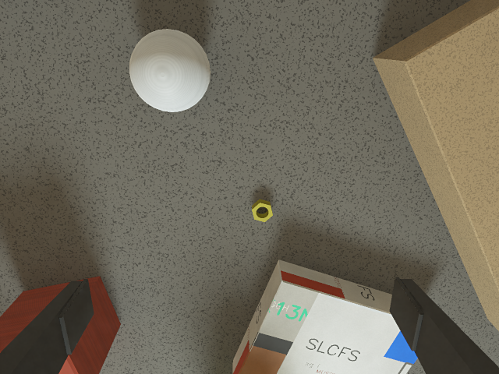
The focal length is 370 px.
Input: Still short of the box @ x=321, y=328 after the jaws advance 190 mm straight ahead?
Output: no
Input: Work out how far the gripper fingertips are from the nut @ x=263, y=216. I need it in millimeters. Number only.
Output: 132
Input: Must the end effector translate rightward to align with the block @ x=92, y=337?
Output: no
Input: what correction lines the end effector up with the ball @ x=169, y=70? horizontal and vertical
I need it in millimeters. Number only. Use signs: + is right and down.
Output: [-35, -66]
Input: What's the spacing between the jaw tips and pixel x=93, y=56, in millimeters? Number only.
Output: 173
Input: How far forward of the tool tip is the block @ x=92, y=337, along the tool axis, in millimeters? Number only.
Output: 94
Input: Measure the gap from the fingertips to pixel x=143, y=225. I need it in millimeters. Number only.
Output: 154
